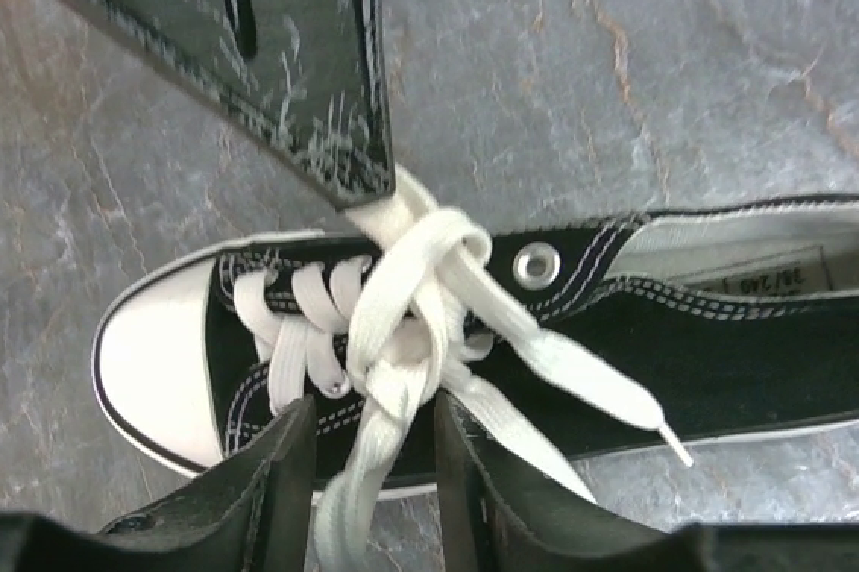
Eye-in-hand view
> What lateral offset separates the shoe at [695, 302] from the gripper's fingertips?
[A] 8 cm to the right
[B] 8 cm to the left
A
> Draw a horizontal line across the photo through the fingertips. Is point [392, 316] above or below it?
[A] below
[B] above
B
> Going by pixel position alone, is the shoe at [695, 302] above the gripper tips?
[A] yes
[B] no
A
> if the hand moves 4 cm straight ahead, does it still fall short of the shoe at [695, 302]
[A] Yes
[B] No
B
